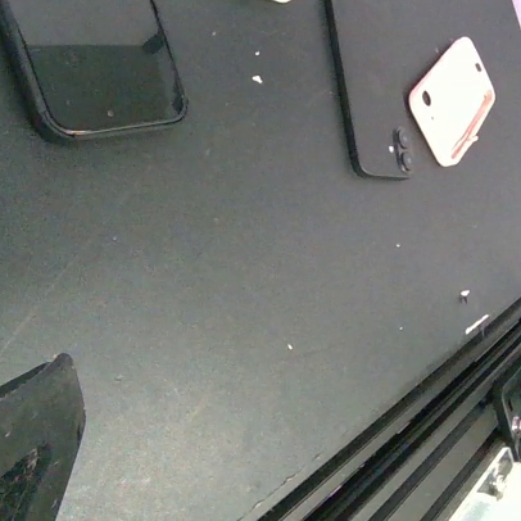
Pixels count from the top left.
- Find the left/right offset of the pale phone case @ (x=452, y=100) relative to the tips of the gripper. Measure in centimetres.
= 12.8 to the right
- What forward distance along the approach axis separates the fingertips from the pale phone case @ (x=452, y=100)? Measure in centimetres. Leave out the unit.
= 40.5
